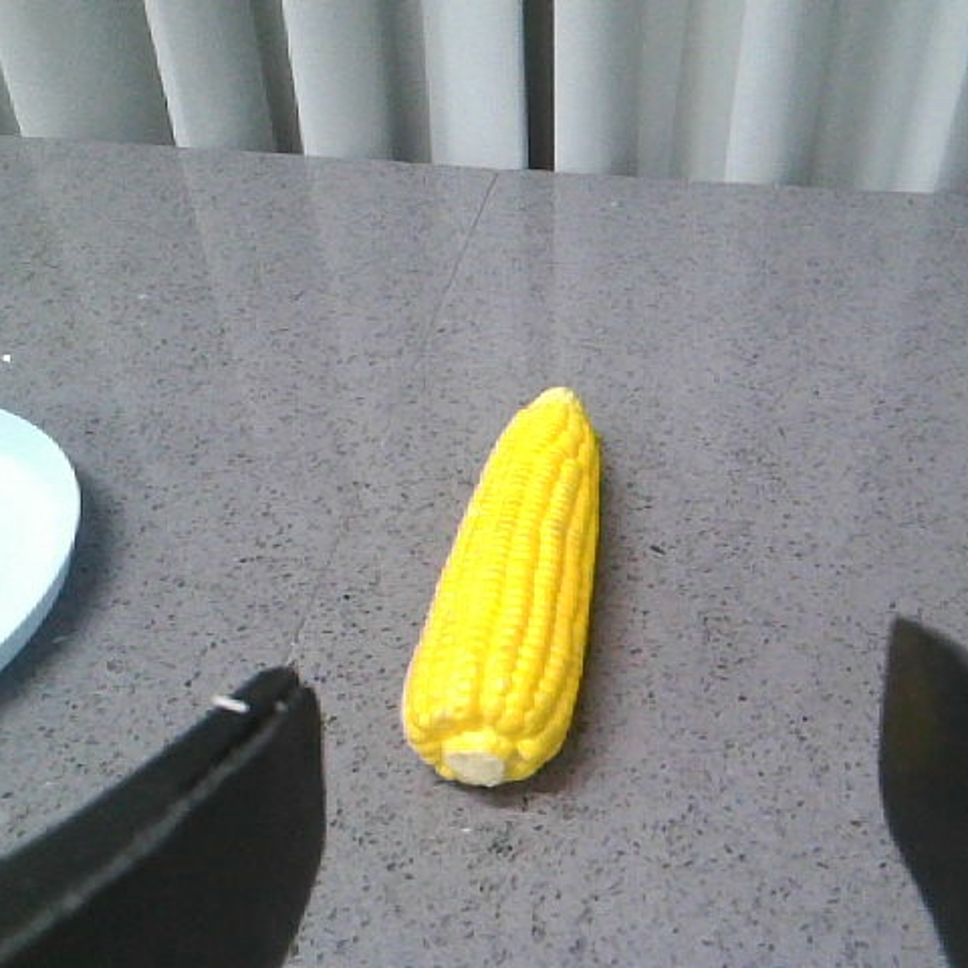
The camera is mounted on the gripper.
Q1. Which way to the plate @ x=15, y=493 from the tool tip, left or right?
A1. left

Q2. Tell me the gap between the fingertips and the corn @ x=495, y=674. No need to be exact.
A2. 17cm

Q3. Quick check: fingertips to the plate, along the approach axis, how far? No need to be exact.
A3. 26cm

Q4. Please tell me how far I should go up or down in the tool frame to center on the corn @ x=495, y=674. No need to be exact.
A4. 8cm down

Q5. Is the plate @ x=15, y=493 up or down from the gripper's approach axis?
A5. down

